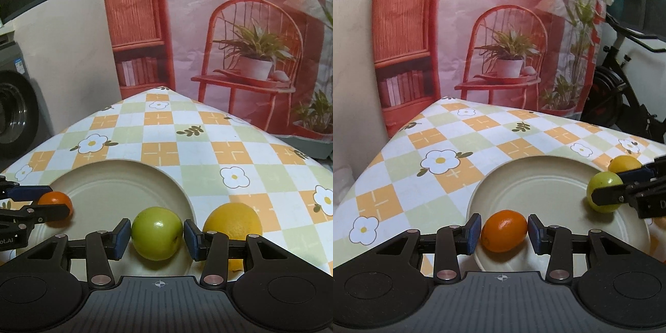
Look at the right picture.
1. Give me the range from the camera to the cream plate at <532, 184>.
8.9 inches.
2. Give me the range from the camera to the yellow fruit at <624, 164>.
8.5 inches.
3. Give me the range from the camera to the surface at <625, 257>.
2.3 inches.
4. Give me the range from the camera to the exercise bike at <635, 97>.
38.6 inches.
